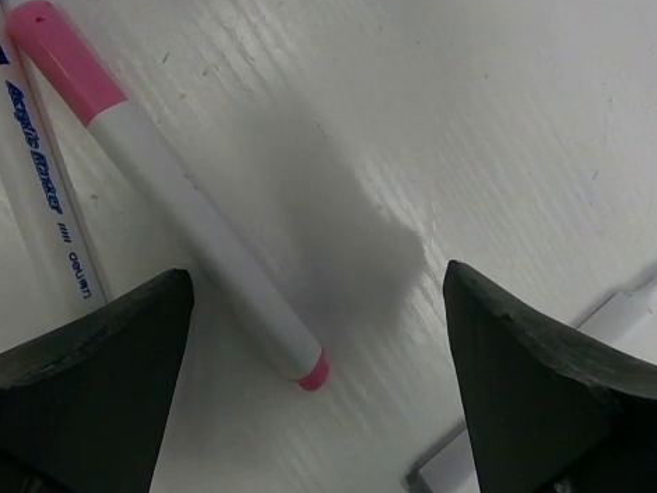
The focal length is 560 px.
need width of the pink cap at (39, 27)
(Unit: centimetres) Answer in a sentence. Width-wise, the pink cap at (39, 27) comes in at 1.2 centimetres.
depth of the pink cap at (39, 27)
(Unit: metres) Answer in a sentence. The camera is separated from the pink cap at (39, 27) by 0.129 metres.
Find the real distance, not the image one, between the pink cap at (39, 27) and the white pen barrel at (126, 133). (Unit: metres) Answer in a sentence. Going straight from the pink cap at (39, 27) to the white pen barrel at (126, 133) covers 0.031 metres.
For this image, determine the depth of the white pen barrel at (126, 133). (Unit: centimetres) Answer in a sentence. The distance from the camera to the white pen barrel at (126, 133) is 14.0 centimetres.
